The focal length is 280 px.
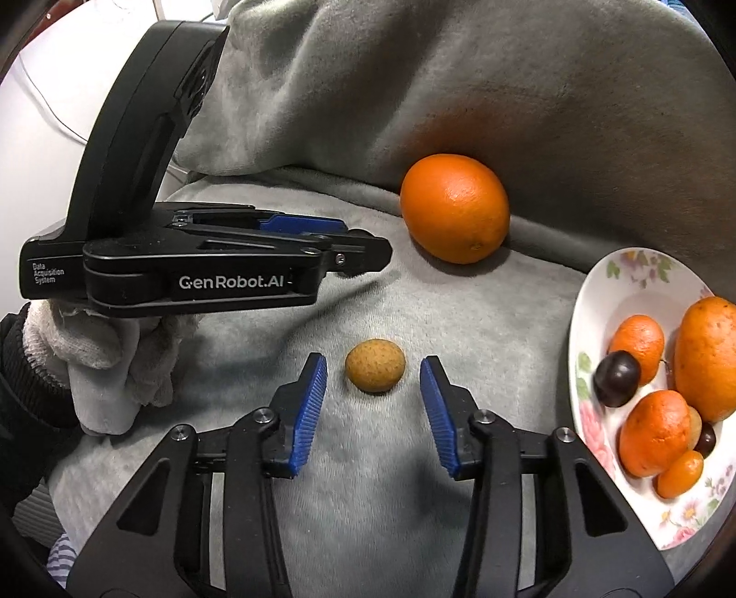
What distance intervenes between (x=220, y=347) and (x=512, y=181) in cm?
21.0

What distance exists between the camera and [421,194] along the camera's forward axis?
0.150 meters

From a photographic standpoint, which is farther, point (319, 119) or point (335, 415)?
point (319, 119)

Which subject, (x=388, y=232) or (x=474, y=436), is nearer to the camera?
(x=474, y=436)

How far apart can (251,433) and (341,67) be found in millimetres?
192

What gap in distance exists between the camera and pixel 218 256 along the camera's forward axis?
0.072m

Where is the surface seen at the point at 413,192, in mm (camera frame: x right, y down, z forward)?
(25, -57, 155)

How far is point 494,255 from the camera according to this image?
0.562 ft

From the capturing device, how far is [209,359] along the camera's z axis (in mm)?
153

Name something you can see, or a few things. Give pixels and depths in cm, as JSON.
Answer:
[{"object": "grey plush blanket", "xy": [369, 461], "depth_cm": 10.9}]

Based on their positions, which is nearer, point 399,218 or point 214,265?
point 214,265

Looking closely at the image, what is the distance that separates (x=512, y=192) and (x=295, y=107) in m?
0.160

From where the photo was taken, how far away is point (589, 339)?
10.2cm

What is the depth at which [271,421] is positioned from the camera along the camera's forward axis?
0.237 ft

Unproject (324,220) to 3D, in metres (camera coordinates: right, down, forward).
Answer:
(-0.029, -0.045, 0.176)

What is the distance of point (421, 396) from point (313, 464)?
0.060 meters

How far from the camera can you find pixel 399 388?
0.130 meters

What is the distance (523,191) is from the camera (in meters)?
0.152
